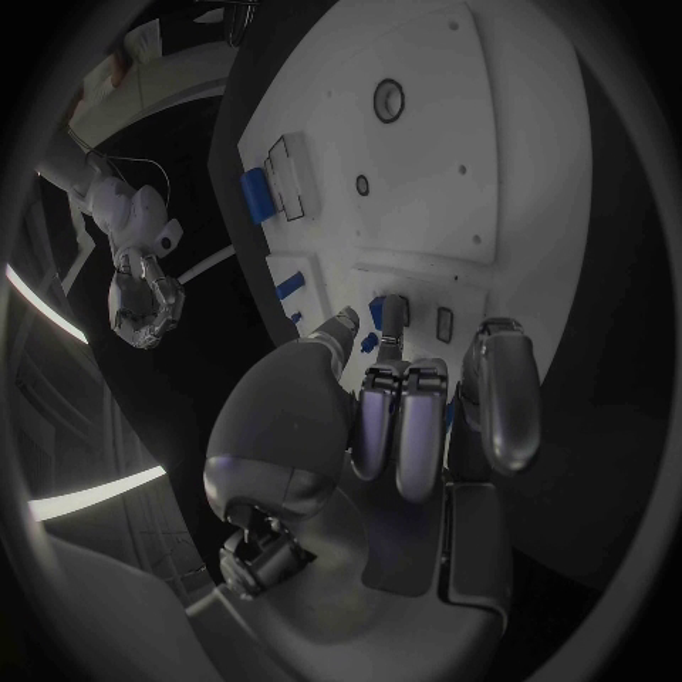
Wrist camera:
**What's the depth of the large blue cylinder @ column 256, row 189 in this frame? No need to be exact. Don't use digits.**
Twenty centimetres

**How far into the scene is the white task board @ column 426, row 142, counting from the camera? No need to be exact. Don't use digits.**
Seven centimetres

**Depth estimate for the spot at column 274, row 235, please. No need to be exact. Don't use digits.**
Twenty-seven centimetres

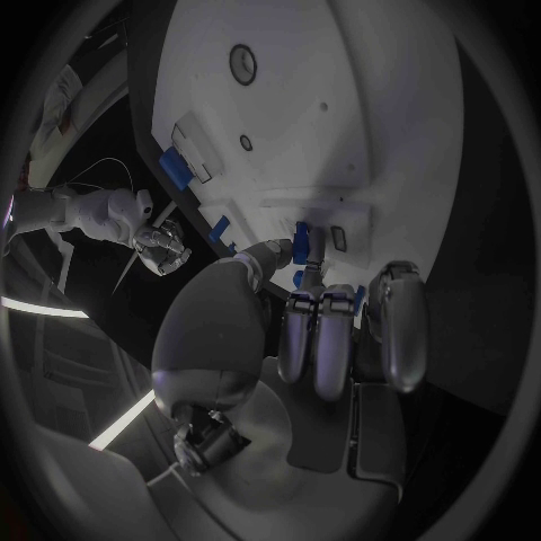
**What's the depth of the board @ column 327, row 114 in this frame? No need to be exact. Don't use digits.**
Six centimetres

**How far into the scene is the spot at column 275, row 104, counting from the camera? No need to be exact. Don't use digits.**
Seven centimetres

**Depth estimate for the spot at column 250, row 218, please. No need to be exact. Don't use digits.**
Twenty-one centimetres

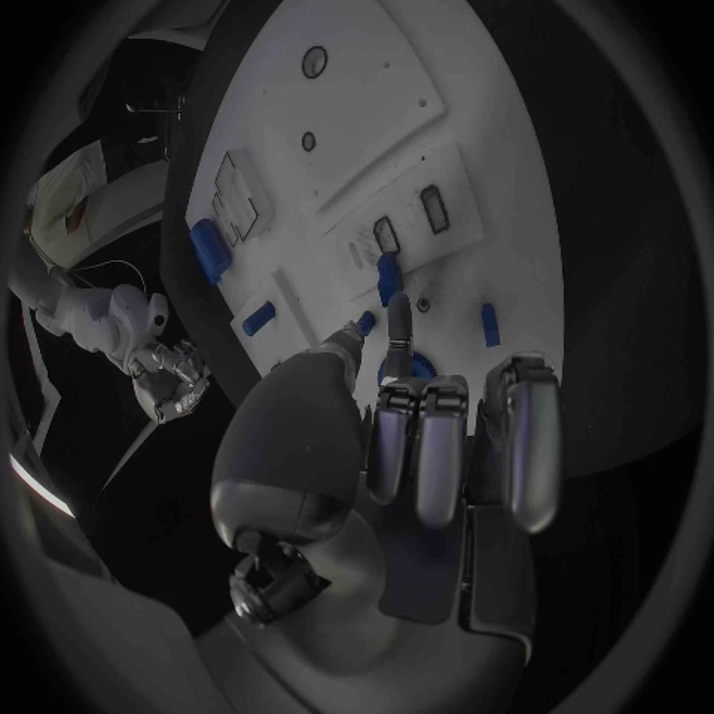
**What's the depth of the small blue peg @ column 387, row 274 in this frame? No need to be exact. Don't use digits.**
Twelve centimetres

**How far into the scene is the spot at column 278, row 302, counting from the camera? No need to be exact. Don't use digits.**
Twenty centimetres

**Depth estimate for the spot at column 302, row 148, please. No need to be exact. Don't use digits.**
Eleven centimetres

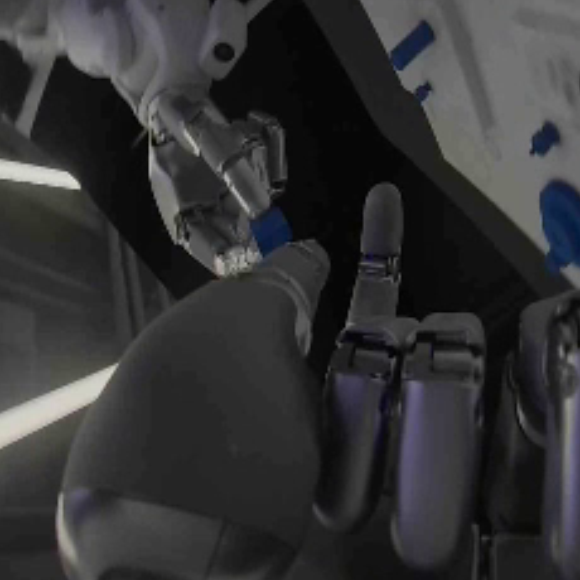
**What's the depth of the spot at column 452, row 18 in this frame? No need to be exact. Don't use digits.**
Twenty centimetres

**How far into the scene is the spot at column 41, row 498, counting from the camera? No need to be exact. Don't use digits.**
One hundred sixty-four centimetres

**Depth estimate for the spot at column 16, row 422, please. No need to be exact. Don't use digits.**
One hundred fifteen centimetres

